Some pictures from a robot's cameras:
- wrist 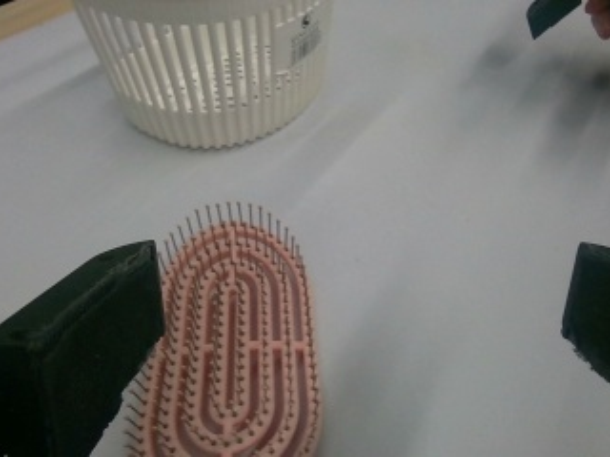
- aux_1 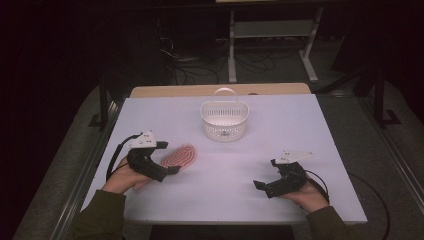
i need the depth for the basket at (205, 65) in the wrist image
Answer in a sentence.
Its depth is about 213 millimetres.
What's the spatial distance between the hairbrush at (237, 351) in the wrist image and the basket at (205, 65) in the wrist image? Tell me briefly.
Roughly 142 millimetres.
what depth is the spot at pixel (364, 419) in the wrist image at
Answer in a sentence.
I'd estimate 173 millimetres.
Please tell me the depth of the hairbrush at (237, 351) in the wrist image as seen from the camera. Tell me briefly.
Around 178 millimetres.
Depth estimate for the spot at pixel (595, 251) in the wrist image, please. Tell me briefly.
Close to 78 millimetres.
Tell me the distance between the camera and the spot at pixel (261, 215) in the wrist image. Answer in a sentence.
It's about 235 millimetres away.
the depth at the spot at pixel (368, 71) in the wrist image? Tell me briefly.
Maybe 322 millimetres.
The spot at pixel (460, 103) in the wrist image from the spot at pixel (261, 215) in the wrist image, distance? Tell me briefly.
About 178 millimetres, straight-line.
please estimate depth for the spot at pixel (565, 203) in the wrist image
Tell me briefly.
Close to 248 millimetres.
